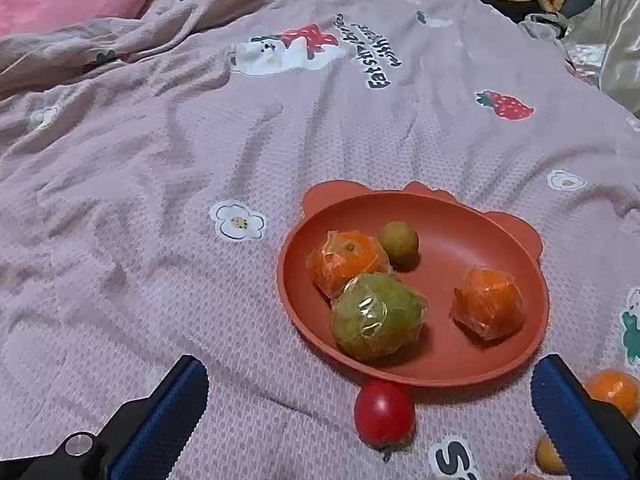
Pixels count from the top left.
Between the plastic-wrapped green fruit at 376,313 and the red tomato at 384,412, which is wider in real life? The plastic-wrapped green fruit
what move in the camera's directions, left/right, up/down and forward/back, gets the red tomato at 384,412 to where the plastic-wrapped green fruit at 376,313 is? Left 3 mm / up 44 mm / forward 15 mm
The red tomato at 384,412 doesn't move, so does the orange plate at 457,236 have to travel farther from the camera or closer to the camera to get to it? Closer
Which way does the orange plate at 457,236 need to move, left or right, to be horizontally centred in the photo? Left
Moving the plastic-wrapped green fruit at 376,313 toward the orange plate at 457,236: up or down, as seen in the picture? Up
